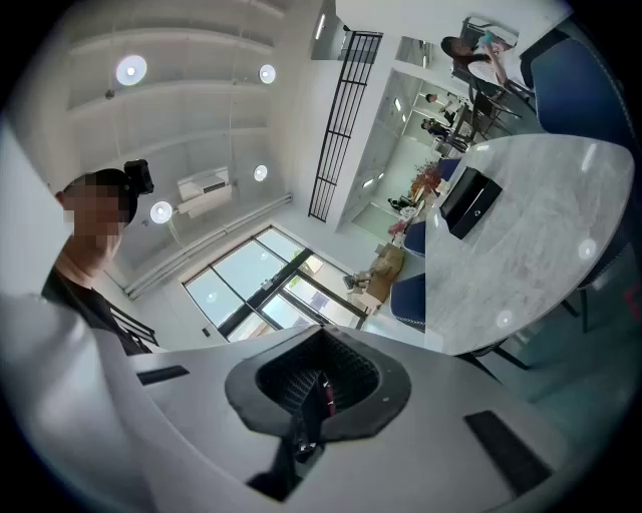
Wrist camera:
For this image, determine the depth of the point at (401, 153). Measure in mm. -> The point at (401, 153) sits about 4641 millimetres away.
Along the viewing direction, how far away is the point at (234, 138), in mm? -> About 3390 millimetres from the camera.
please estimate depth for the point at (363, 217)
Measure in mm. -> That's 6066 millimetres.
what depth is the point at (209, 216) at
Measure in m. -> I'd say 3.875 metres.
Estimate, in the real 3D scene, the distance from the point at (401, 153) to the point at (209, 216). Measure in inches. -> My estimate is 270.4 inches.
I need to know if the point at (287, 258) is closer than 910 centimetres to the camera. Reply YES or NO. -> YES.
